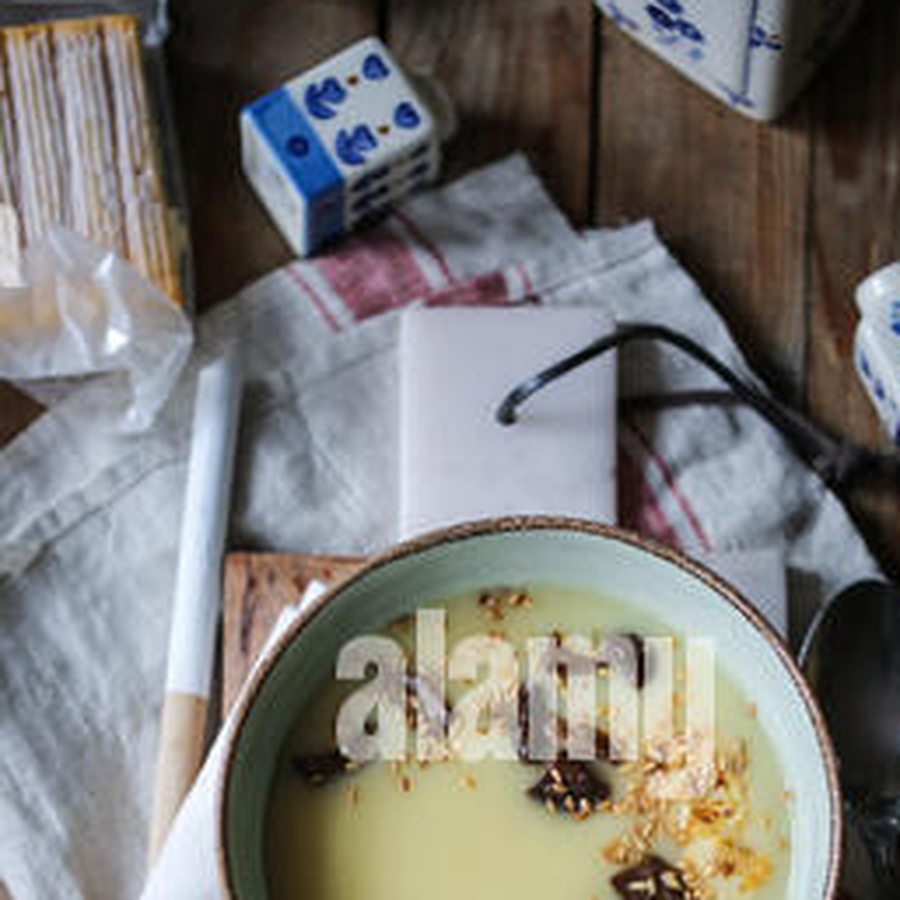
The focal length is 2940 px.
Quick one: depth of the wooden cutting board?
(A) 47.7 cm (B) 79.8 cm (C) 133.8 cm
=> (B)
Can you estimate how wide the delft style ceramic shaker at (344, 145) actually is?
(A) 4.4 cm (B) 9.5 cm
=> (A)
